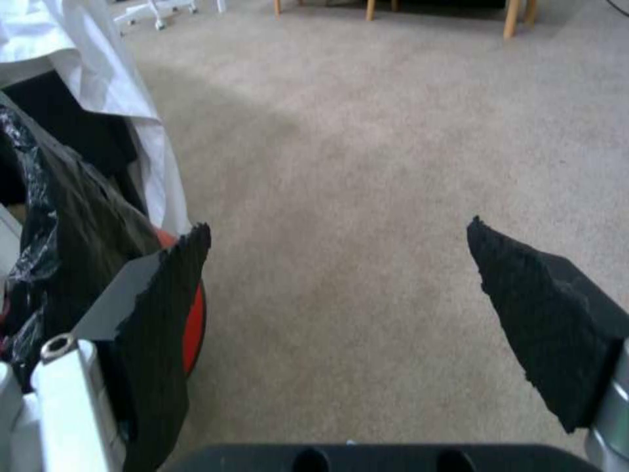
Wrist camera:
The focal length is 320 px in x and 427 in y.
depth at point (319, 106) (centimeters) = 108.3
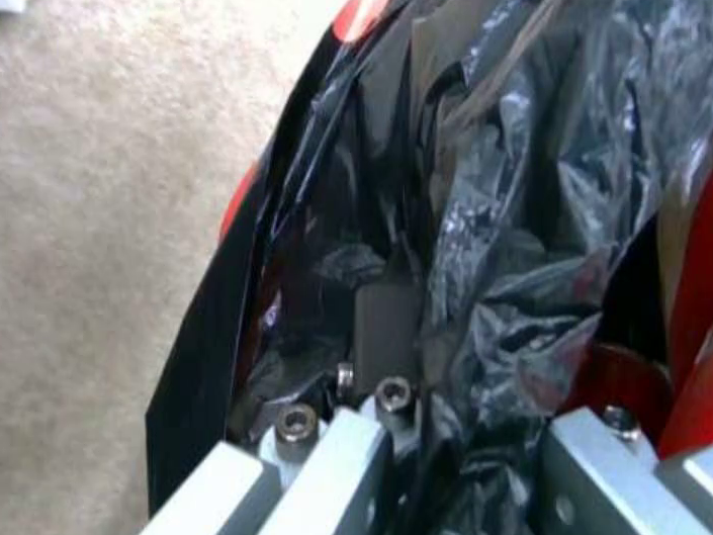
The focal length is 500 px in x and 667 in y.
depth at point (12, 232) (centimeters) = 39.1
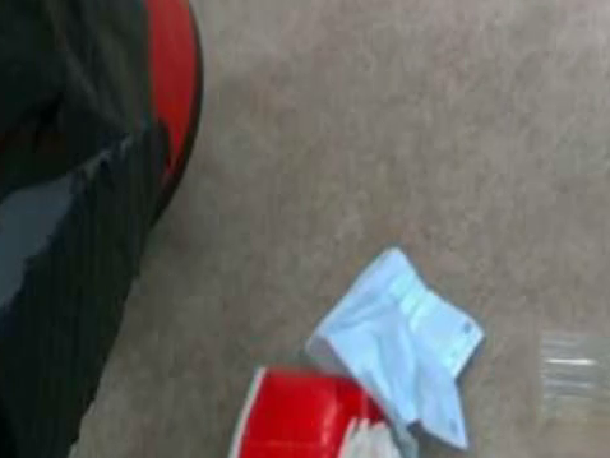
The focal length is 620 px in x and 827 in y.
depth at point (245, 202) (centimeters) = 48.8
